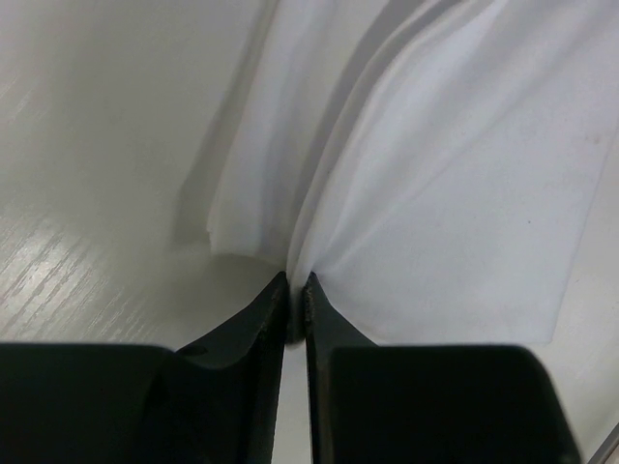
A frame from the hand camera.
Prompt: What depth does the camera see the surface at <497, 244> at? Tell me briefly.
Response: About 19.0 cm.

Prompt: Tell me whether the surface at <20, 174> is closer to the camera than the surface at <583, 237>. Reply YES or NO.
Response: YES.

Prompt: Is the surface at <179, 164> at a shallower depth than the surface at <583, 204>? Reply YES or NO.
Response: YES.

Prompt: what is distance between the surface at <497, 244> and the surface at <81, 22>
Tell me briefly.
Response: It's about 19.0 cm.

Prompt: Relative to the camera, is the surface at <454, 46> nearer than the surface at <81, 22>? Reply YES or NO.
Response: NO.

